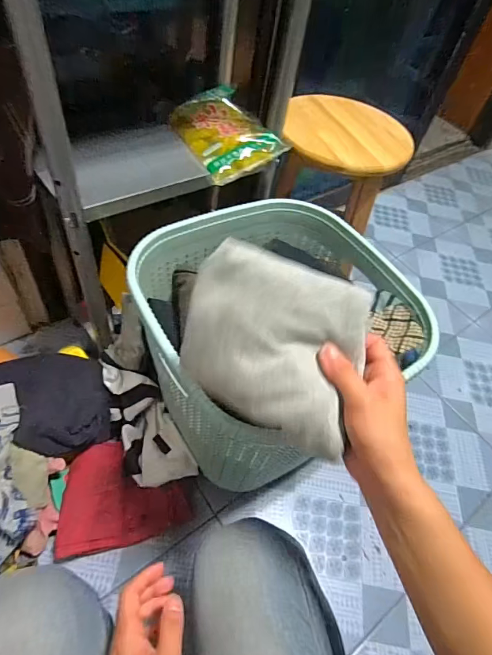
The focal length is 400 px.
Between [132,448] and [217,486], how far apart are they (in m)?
0.17

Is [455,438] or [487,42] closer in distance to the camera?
[455,438]

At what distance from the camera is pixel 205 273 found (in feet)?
1.24

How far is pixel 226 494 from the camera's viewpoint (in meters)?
0.75

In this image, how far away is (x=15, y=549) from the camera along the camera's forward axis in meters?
0.61

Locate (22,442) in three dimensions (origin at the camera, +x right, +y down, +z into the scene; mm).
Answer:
(-344, 177, 619)

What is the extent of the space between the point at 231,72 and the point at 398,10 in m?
0.81

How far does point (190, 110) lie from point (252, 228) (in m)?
0.23

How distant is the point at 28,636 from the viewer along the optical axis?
0.32 metres

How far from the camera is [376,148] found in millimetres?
753

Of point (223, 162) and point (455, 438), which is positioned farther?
point (455, 438)

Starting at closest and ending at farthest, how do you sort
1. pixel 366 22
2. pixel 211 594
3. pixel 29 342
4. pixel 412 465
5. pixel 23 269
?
pixel 412 465
pixel 211 594
pixel 23 269
pixel 29 342
pixel 366 22

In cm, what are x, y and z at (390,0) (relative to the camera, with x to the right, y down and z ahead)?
(42.2, -95.7, 117.8)

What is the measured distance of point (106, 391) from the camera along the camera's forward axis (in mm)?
711

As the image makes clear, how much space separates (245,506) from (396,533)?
0.50 metres

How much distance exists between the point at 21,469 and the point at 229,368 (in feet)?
1.49

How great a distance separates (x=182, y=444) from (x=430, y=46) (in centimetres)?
132.0

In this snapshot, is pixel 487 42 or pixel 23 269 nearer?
pixel 23 269

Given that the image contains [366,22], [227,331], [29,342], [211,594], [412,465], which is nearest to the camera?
[412,465]

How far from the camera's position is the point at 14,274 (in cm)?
77.6

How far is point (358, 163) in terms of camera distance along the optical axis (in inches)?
28.29

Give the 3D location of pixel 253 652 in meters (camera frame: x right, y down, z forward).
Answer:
(0.007, 0.299, 0.370)

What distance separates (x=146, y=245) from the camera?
0.62 metres
